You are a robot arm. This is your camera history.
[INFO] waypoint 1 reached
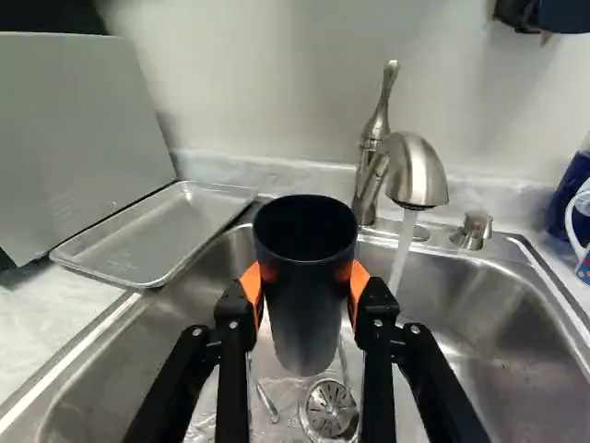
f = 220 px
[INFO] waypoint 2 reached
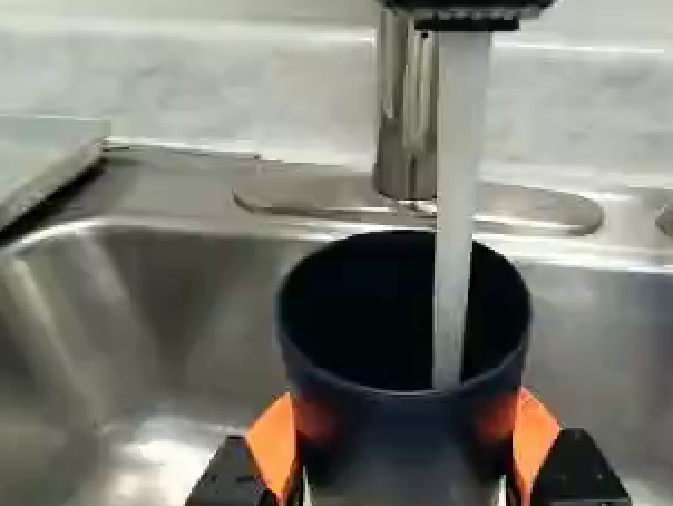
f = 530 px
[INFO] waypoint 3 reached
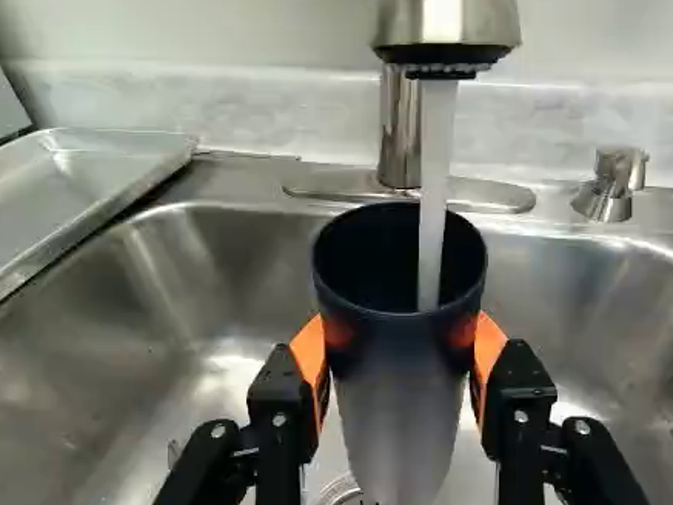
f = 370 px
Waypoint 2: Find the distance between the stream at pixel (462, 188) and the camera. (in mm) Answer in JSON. {"answer_mm": 140}
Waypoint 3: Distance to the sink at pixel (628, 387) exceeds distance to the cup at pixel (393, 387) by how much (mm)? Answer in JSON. {"answer_mm": 178}
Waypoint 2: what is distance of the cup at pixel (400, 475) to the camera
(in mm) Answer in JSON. {"answer_mm": 125}
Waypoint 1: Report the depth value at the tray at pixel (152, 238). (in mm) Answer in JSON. {"answer_mm": 422}
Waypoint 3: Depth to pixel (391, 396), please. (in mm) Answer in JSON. {"answer_mm": 139}
